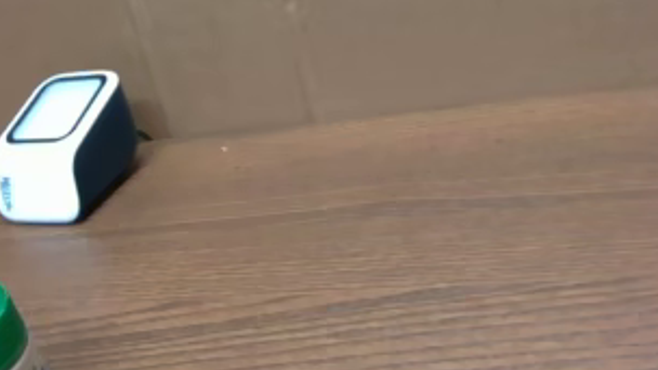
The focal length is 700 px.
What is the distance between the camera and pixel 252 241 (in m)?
0.496

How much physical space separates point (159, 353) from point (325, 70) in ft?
1.042

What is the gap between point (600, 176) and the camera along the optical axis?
1.578 ft

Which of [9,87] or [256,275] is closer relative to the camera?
[256,275]

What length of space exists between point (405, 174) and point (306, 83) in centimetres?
15.8

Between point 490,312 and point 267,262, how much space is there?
6.05 inches

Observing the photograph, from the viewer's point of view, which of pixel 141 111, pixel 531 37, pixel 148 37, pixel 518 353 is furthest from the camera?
pixel 141 111

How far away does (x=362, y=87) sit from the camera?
637 millimetres

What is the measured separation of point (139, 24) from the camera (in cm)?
64.7

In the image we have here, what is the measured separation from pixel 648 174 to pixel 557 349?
179mm

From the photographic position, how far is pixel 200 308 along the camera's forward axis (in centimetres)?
43.8

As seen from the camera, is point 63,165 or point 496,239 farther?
point 63,165

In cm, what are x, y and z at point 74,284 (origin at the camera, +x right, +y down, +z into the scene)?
(-17.7, 6.9, 49.0)

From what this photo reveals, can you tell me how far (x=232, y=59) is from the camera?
2.122 feet

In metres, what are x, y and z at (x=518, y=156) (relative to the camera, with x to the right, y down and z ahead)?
(0.141, -0.021, 0.524)

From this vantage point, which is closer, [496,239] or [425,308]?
[425,308]

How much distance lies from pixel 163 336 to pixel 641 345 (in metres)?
0.261

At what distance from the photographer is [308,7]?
60.8 centimetres

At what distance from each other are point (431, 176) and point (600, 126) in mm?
140

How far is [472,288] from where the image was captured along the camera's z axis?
40.4 centimetres

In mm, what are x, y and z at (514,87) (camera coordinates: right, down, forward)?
(162, -86, 612)

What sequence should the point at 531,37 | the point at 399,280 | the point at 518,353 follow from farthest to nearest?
the point at 531,37 > the point at 399,280 > the point at 518,353

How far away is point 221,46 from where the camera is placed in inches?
25.30
